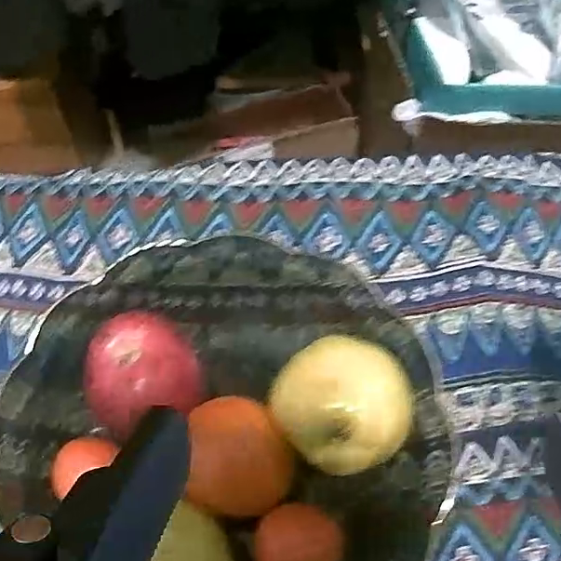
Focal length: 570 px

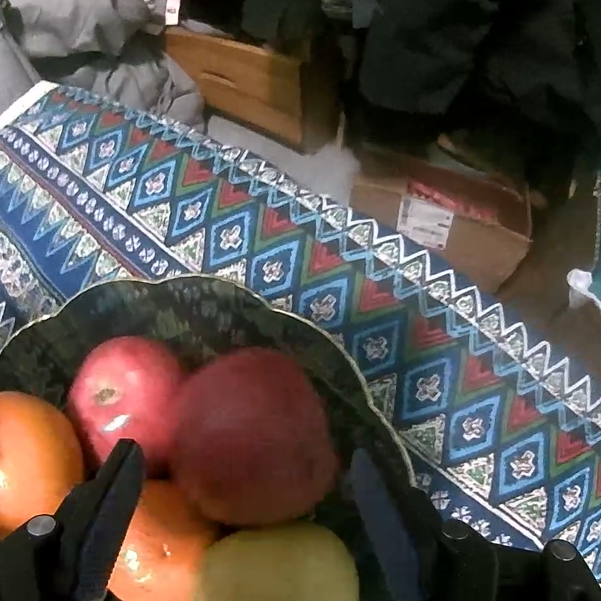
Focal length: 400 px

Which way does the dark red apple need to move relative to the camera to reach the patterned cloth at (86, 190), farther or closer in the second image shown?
Farther.
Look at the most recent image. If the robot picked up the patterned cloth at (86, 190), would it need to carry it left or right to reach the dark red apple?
Right.
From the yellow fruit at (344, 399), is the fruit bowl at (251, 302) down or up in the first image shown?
Up.
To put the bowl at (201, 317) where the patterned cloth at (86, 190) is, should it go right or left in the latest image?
Left.
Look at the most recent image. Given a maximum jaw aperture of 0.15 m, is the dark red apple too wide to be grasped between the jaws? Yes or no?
No.
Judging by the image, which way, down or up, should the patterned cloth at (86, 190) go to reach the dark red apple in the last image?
Down.
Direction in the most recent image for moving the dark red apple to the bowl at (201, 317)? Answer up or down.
Up.
